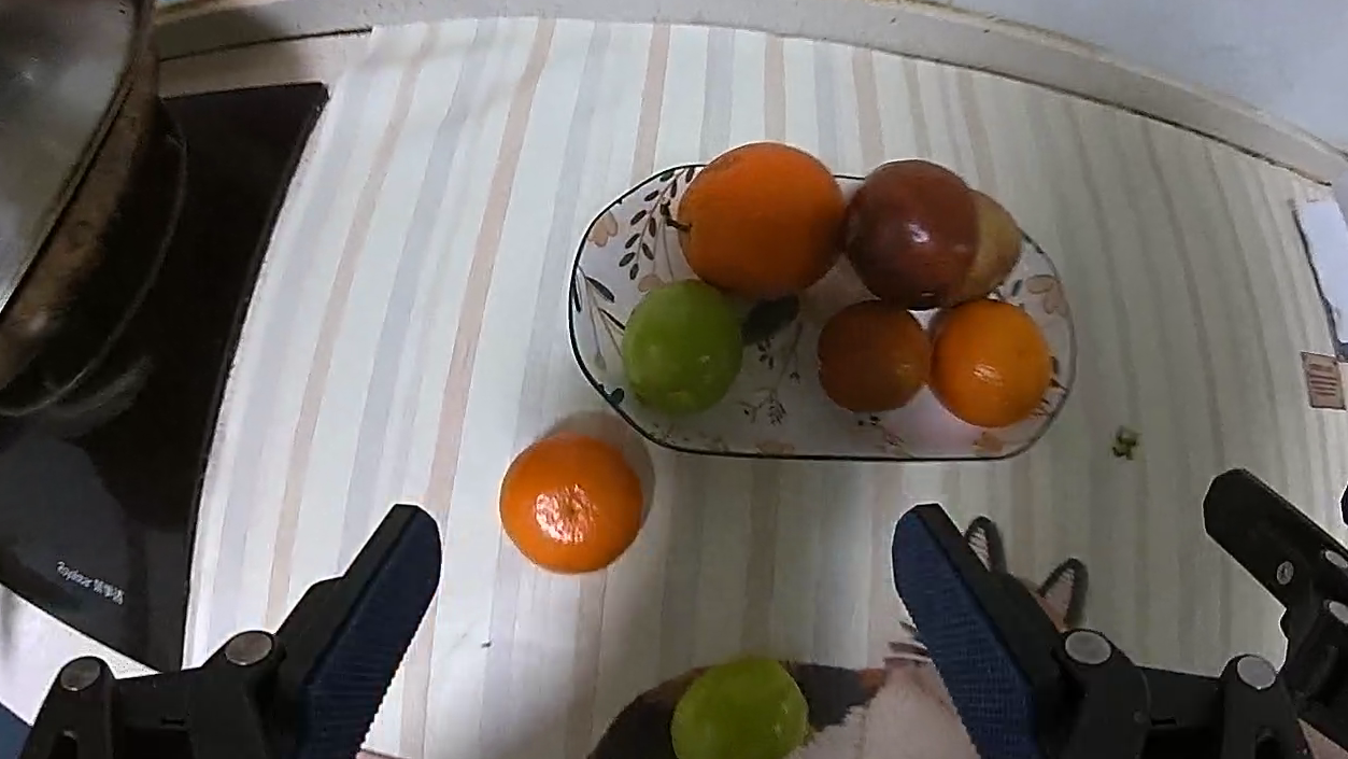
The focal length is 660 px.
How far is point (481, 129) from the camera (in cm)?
39.6
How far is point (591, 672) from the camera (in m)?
0.283
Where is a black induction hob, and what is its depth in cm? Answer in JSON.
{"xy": [129, 480], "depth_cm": 29.6}
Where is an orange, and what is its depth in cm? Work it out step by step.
Location: (571, 490)
Opposite edges: (499, 503), (642, 503)
Size in pixels = 642 − 499 = 143 px
Physical size ≈ 6.2 cm
Distance = focal length × physical size ÷ size in pixels = 660 × 6.2 ÷ 143 = 28.6 cm
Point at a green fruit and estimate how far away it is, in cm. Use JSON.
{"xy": [739, 718], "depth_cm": 23.8}
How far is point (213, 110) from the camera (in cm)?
40.0
